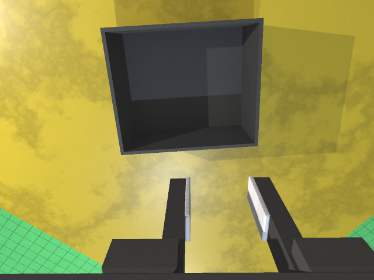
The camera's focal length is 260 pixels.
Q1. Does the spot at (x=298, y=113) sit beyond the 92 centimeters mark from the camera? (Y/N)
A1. N

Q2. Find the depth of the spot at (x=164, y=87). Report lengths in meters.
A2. around 0.376 meters

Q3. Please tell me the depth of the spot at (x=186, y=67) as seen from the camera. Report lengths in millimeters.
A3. around 367 millimeters

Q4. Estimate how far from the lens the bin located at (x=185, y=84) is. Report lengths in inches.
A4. around 14.8 inches

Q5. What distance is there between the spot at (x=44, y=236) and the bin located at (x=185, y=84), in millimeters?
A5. around 1272 millimeters

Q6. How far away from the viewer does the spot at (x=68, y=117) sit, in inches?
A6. around 15.4 inches

